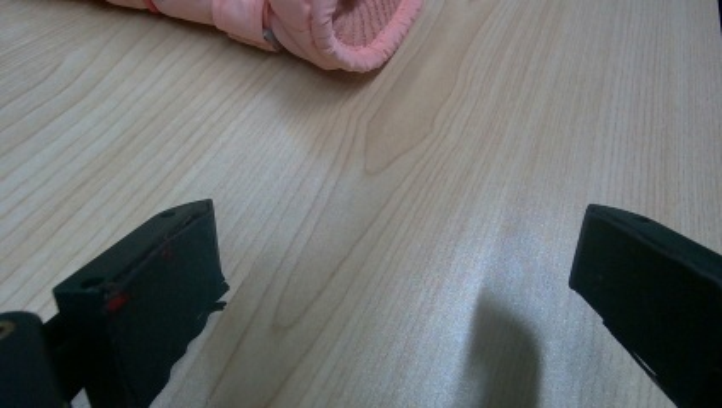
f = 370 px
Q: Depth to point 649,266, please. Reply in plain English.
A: The camera is separated from point 649,266 by 67 millimetres.
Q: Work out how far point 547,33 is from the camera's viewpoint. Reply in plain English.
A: Point 547,33 lies at roughly 182 millimetres from the camera.
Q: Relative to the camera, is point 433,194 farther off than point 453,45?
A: No.
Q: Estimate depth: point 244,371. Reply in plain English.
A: Seen from the camera, point 244,371 lies at a depth of 90 millimetres.
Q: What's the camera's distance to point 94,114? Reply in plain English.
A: The camera sees point 94,114 at a depth of 131 millimetres.
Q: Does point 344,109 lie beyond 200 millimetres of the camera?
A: No.
